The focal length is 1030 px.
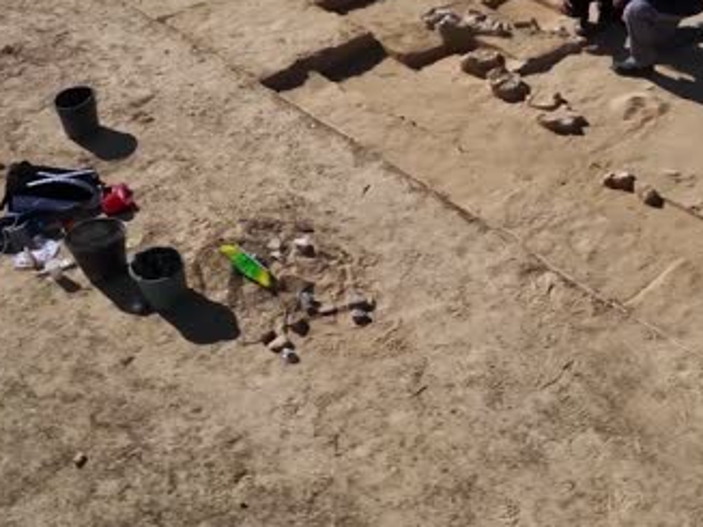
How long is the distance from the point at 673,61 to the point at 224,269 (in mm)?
3831

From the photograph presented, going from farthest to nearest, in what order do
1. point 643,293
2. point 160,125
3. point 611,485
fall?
point 160,125 > point 643,293 > point 611,485

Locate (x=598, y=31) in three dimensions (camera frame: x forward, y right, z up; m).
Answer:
(7.82, 1.92, 1.81)

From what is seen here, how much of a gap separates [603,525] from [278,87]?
4108 mm

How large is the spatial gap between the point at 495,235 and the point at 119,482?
7.90 feet

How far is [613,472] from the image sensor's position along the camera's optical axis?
452 centimetres

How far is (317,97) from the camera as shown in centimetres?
718

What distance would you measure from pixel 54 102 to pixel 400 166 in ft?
7.54

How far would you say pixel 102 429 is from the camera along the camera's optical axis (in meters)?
4.93

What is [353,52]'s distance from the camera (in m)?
7.72

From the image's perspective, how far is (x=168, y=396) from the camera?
506 centimetres

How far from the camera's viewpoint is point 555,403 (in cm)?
483

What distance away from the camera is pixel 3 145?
6784mm

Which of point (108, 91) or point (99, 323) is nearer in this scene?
point (99, 323)

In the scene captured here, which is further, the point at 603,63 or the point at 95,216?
the point at 603,63

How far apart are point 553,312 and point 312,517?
1661 mm

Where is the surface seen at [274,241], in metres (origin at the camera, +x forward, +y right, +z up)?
(5.87, -0.43, 0.12)

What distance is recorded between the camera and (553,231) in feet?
19.2

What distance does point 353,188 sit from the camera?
622cm

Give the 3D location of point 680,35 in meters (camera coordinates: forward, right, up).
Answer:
(7.39, 2.44, 1.69)

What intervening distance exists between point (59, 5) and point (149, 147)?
2.25 meters

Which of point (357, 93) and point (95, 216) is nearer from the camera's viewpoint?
point (95, 216)

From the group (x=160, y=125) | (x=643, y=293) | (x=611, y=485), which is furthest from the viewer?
(x=160, y=125)
